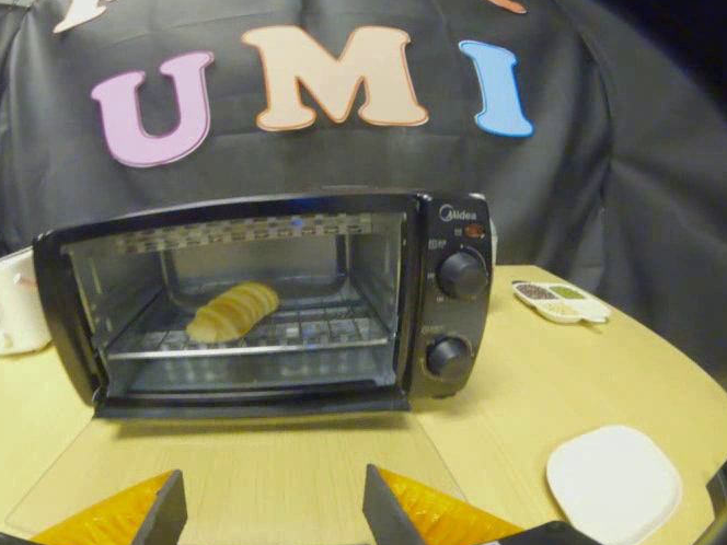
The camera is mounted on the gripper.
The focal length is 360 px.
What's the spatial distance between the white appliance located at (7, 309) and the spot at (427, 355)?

Just about 21 inches.

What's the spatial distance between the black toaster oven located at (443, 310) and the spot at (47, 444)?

Just about 15 inches.

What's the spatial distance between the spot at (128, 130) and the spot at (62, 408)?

Just about 26 inches.

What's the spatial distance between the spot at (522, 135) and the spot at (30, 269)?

Just about 39 inches.

